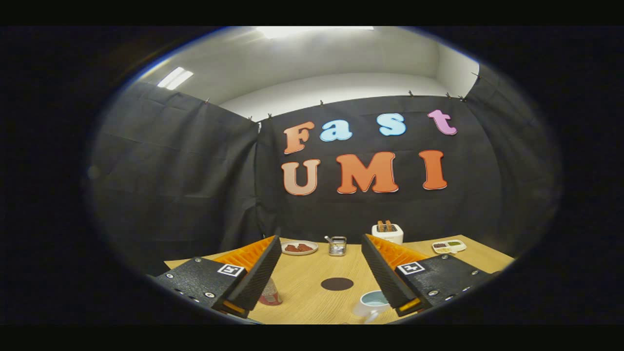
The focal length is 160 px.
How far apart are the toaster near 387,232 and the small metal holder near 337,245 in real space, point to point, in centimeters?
That's roughly 28.9 cm.
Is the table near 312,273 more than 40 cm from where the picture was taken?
yes
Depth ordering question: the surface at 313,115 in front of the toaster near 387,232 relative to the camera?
no
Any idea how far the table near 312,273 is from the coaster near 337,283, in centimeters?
Approximately 14.4 cm.
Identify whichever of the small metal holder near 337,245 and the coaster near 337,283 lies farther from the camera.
Looks like the small metal holder.
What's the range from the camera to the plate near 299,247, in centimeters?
The plate near 299,247 sits about 86.7 cm away.
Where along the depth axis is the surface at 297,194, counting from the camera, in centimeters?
I'd estimate 127.5 cm.
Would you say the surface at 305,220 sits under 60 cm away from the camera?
no
